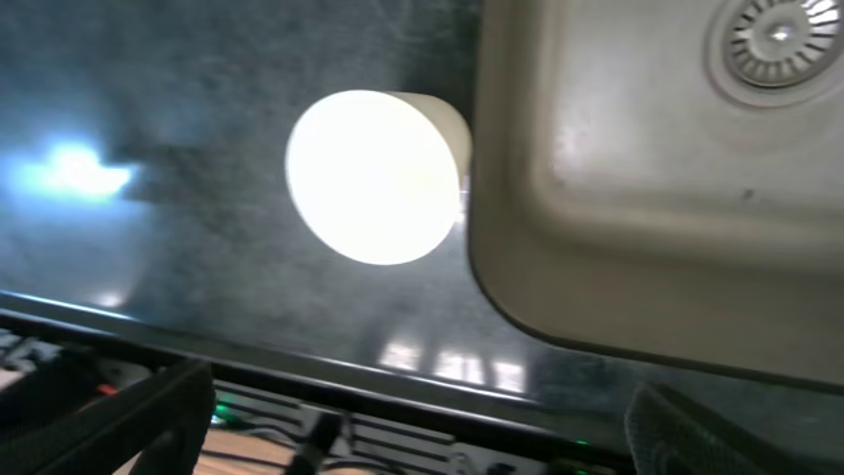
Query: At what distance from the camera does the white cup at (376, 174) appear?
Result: approx. 0.176 m
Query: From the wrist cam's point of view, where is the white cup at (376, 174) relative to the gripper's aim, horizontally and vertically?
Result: left 0.020 m and up 0.015 m
